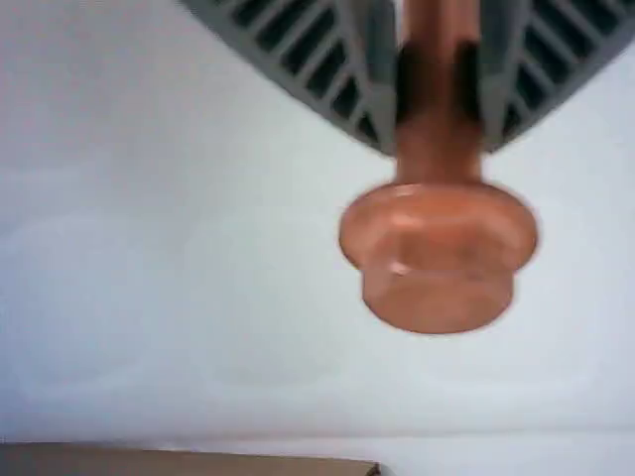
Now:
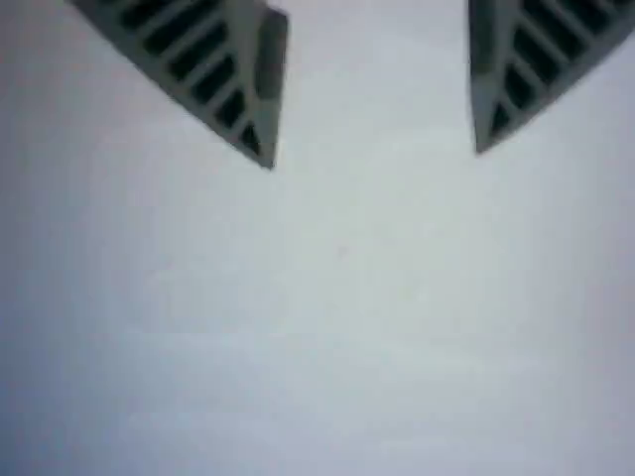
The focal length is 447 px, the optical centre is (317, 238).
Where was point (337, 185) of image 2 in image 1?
[215, 290]
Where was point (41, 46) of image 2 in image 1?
out of view
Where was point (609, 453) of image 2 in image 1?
out of view
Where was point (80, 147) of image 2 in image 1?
out of view
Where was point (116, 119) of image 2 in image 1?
out of view
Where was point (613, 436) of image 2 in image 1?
out of view
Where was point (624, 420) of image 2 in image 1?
out of view
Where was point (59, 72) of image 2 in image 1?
out of view
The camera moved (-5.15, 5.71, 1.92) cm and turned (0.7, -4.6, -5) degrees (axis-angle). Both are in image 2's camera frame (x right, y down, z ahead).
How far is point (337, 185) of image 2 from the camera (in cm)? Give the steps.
Same point in image 1: (215, 290)
Lens distortion: small
Corrected for the turn = (215, 290) rotated by (-0.7, 4.6, 5) degrees = (248, 287)
Shift in y = 287 − 185 = 102 px
Pixels from centre = 287 − 238 = 49 px
Depth = (focal length × move down − pixels from centre × move ahead) / shift = (447 × 5.71 − 49 × 1.92) / 102 = (2552.37 − 94.08) / 102 = 2458.29 / 102 = 24.1 cm
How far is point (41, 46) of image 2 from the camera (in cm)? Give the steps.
Same point in image 1: out of view, so can't triangulate
Depth by eye ≈ 23.4 cm
